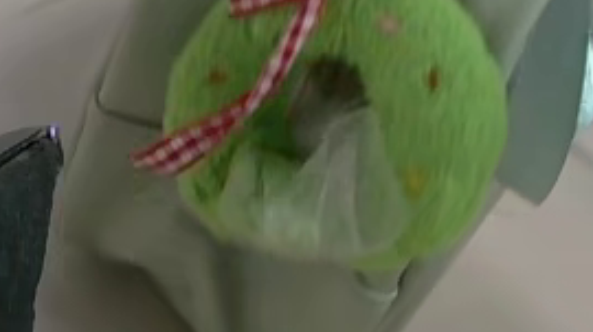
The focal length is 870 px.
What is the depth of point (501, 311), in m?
0.284
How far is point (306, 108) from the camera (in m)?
0.162
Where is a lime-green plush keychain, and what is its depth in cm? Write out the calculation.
Pixel: (359, 168)
Endpoints: (179, 182), (498, 64)
Size in the image = sqrt((498 - 179)^2 + (182 - 64)^2) = 340 px
Physical size: about 6.2 cm
Distance from the camera = focal length * physical size / size in the image = 870 * 6.2 / 340 = 15.9 cm
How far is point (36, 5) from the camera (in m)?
0.322
